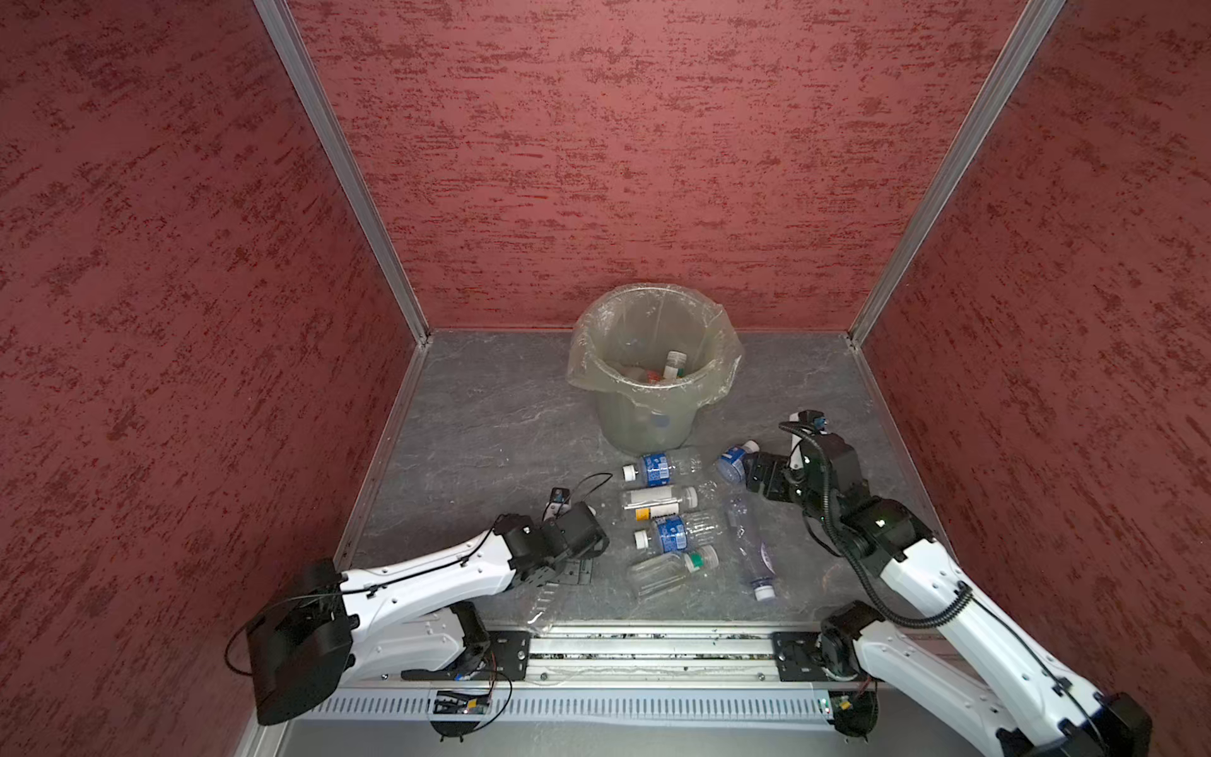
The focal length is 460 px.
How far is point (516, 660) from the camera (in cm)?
75.2
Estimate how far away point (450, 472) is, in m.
0.99
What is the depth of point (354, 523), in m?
0.96
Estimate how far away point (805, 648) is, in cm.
76.4
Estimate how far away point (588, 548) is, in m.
0.67
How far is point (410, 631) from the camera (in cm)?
59.0
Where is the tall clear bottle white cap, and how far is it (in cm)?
(755, 542), 88.5 cm
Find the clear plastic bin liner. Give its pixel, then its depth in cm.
(660, 349), 101.0 cm
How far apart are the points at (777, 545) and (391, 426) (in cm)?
91.2
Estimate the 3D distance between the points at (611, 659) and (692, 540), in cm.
24.0
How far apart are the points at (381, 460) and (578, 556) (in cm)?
62.8
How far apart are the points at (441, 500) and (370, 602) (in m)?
0.52
